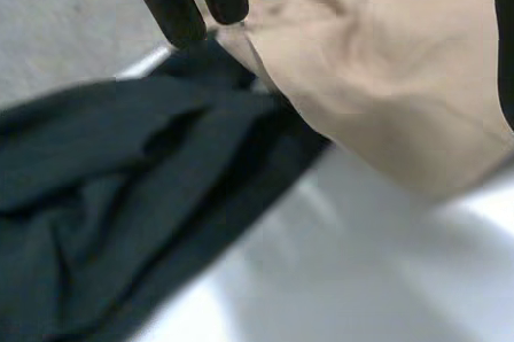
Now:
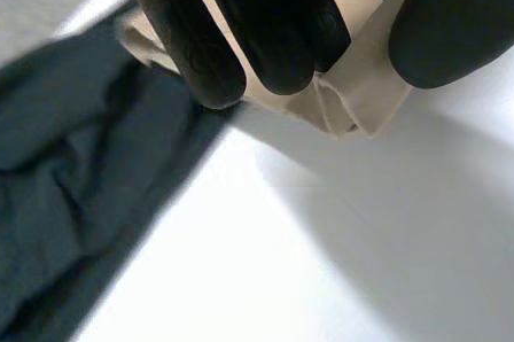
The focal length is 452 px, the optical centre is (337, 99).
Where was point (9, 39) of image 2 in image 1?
[51, 86]
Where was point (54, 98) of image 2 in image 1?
[80, 139]
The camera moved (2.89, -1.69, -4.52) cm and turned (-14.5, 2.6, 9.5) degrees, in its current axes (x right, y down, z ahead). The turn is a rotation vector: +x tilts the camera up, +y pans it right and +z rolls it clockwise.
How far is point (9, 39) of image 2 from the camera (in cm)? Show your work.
Same point in image 1: (51, 86)
Lens distortion: small
Without the rotation = (51, 86) rotated by (14.5, -2.6, -9.5) degrees = (5, 20)
Parallax in y = 20 - 39 = -19 px
Pixels from centre = 20 - 99 = -79 px
Depth = (focal length · move down - pixels from centre · move ahead) / parallax = (452 · (-1.69) - (-79) · (-4.52)) / (-19) = (-763.88 - 357.08) / (-19) = -1120.96 / (-19) = 59.0 cm
